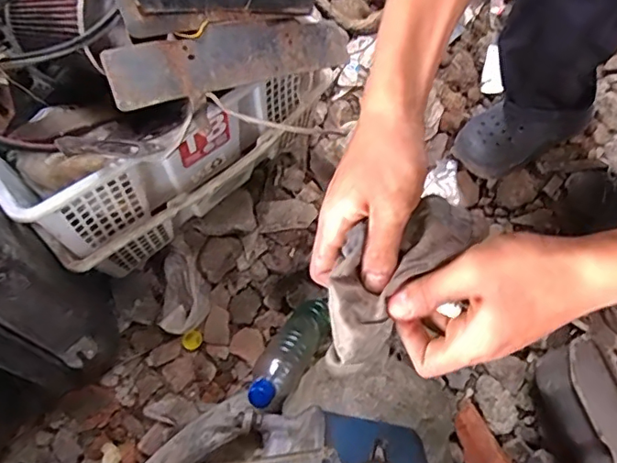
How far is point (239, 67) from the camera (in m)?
0.69
